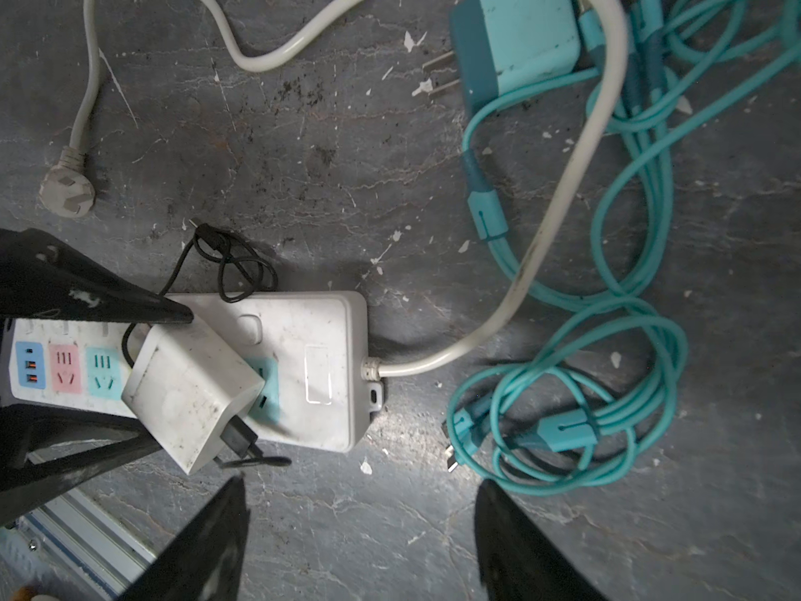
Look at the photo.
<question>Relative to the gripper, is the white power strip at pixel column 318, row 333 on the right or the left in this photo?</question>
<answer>Left</answer>
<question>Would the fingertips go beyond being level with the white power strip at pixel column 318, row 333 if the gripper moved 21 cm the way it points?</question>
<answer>Yes</answer>
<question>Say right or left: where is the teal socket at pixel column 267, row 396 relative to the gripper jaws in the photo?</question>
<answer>Left</answer>
